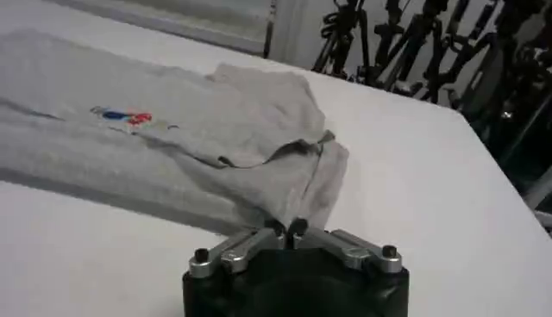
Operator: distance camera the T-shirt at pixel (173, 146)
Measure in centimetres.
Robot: Roughly 30.4 centimetres.
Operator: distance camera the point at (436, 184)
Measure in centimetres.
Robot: Roughly 37.2 centimetres.
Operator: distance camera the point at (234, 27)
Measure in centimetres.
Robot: Roughly 108.3 centimetres.
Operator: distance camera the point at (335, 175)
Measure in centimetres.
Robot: Roughly 33.6 centimetres.
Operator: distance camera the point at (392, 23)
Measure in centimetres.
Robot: Roughly 97.1 centimetres.
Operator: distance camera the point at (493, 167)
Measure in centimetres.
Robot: Roughly 43.7 centimetres.
